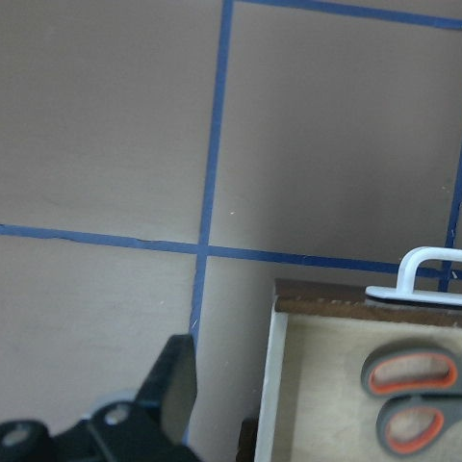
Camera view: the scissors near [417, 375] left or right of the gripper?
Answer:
Right, I think.
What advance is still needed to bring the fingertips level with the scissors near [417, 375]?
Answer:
6.1 inches from the fingertips.
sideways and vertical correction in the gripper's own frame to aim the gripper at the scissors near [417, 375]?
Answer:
The gripper should go 2.9 inches right and 4.0 inches down.
